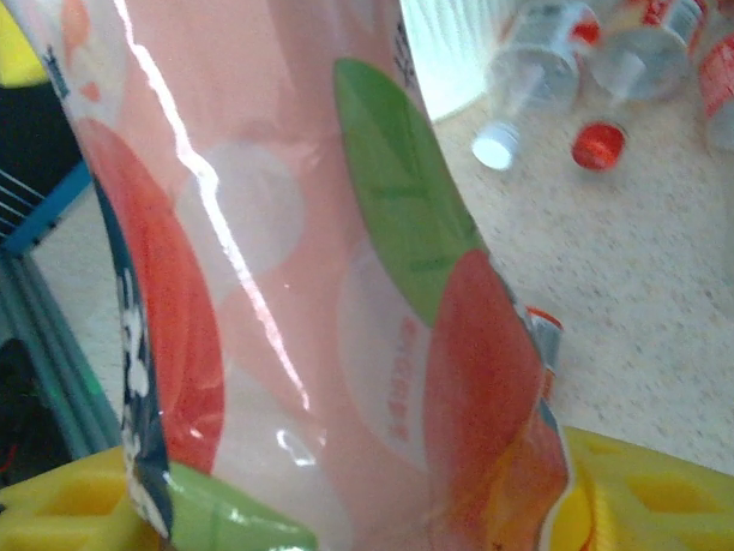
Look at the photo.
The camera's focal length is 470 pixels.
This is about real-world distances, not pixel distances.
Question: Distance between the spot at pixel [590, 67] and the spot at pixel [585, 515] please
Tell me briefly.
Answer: roughly 35.0 centimeters

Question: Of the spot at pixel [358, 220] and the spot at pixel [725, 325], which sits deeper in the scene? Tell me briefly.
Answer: The spot at pixel [725, 325].

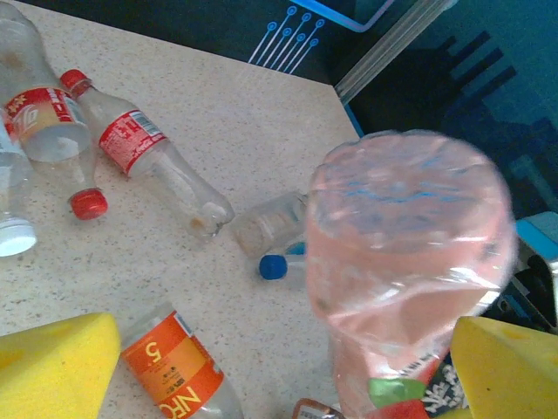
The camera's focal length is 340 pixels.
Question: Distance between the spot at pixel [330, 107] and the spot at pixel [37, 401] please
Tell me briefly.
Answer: roughly 76.7 centimeters

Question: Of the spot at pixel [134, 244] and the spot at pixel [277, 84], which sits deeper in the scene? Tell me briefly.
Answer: The spot at pixel [277, 84].

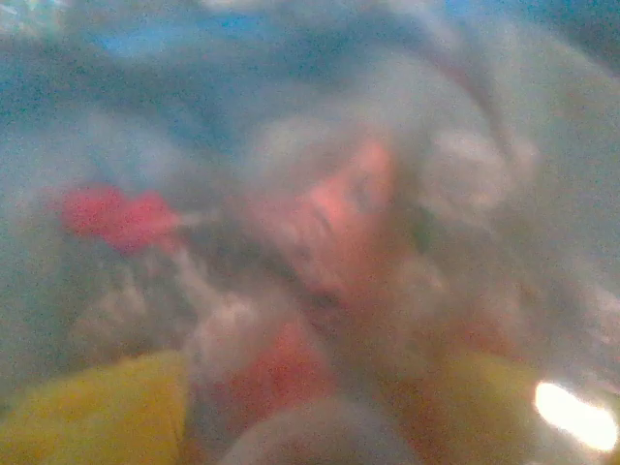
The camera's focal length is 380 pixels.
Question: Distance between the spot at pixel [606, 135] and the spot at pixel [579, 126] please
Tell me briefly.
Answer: roughly 4.7 centimeters

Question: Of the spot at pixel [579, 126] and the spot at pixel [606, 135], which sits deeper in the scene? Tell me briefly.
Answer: The spot at pixel [606, 135].

